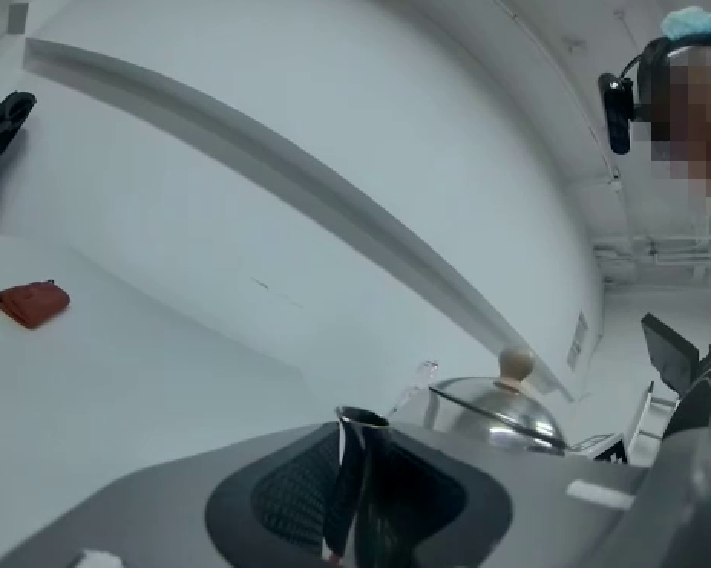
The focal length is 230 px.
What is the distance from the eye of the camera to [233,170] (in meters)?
0.85

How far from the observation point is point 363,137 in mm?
896

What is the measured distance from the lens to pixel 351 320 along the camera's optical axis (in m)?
1.02

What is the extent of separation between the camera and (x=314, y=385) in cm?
94.6

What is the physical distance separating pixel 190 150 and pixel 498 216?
1.55m

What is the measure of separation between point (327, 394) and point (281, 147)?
1.05 meters

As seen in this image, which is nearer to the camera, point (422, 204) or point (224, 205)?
point (224, 205)

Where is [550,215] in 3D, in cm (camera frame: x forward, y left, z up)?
(148.6, -152.0, 58.7)

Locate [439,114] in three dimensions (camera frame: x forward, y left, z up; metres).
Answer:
(1.064, -0.430, 0.911)

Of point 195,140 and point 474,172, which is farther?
point 474,172

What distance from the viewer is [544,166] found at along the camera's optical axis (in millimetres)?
1500

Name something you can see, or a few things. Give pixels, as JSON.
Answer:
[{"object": "thin dark spout", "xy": [362, 484]}, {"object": "lid", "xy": [492, 412]}]

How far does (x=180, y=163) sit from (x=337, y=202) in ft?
2.24

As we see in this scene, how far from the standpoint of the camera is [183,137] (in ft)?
2.53

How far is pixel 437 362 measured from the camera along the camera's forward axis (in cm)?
119.3

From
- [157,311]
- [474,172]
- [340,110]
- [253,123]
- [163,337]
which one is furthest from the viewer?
[474,172]

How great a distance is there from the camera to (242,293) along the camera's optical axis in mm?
859

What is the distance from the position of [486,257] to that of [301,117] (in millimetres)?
1089
